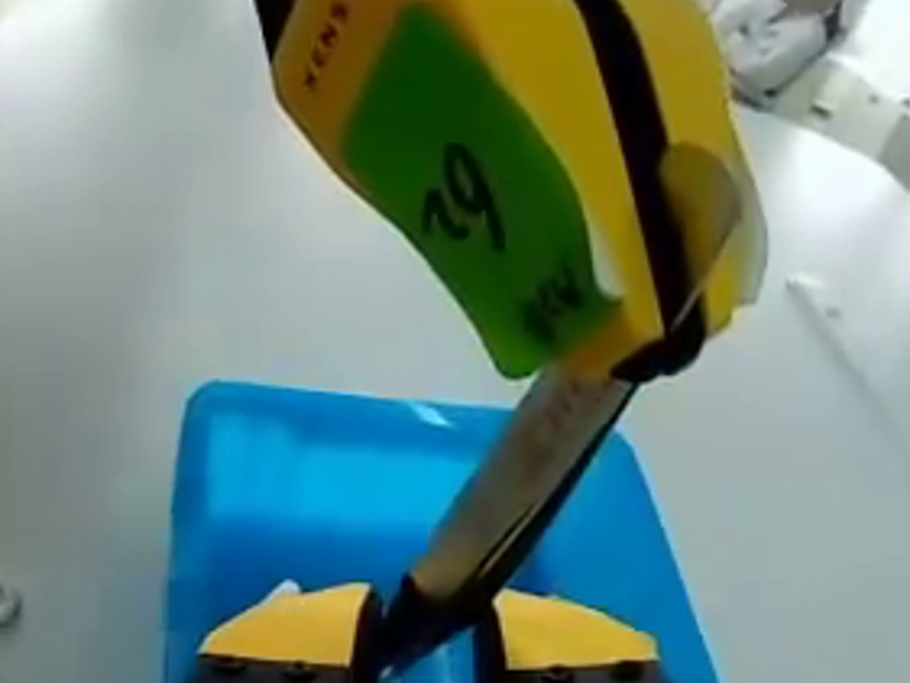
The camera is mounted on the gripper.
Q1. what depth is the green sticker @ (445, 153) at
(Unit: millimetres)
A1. I'd say 56 millimetres.

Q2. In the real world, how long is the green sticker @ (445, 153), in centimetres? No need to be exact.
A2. It comes to about 3 centimetres.

